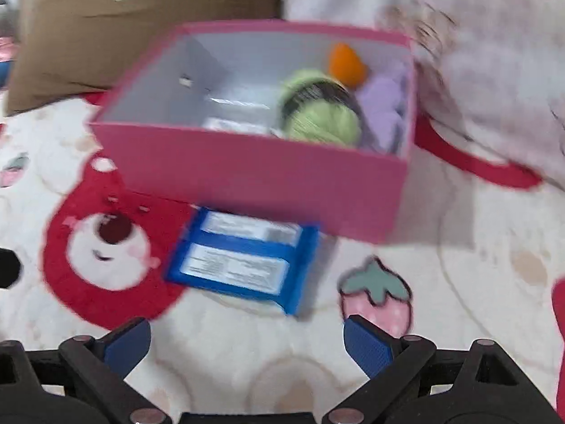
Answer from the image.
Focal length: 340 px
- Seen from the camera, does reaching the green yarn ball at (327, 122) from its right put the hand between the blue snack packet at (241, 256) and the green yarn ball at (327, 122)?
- no
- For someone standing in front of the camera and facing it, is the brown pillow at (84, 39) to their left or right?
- right
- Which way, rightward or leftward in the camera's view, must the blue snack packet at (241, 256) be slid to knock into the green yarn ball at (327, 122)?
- rightward
